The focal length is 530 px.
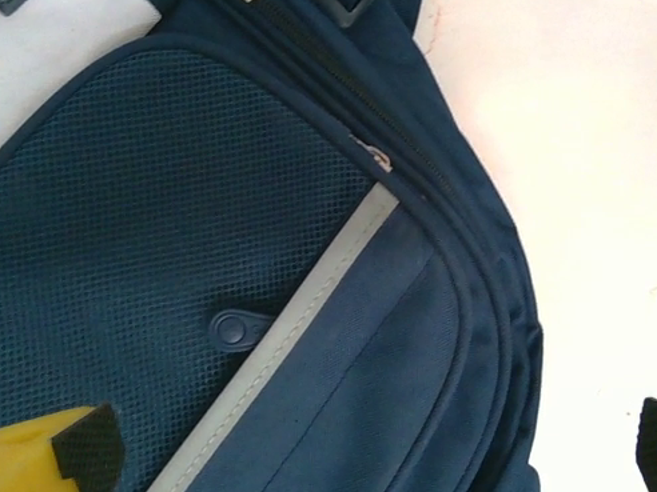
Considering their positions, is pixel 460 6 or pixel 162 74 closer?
pixel 162 74

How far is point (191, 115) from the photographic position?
16.8cm

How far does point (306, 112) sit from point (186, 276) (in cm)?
6.4

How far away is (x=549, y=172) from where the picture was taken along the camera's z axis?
0.26 meters

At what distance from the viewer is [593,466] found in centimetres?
26.1

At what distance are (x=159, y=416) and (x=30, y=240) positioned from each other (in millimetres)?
67

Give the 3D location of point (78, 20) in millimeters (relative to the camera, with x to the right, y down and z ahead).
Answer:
(-80, -73, 173)

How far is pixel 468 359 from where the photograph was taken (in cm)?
18.8

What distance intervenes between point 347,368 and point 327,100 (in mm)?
94

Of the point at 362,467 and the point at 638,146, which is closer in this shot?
the point at 362,467

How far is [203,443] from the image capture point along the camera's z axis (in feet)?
0.55

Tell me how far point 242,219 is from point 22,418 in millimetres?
89

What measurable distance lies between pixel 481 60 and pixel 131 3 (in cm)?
16.5

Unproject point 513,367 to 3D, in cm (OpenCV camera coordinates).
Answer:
(7.2, 4.8, 20.1)

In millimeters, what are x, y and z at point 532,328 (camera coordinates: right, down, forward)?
(83, 34, 208)

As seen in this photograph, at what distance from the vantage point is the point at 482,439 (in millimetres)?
194

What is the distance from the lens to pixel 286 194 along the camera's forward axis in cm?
17.0

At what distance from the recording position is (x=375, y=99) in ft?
0.62

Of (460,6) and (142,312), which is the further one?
(460,6)

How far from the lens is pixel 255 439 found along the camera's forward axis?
17.0 centimetres

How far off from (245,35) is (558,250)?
0.598ft
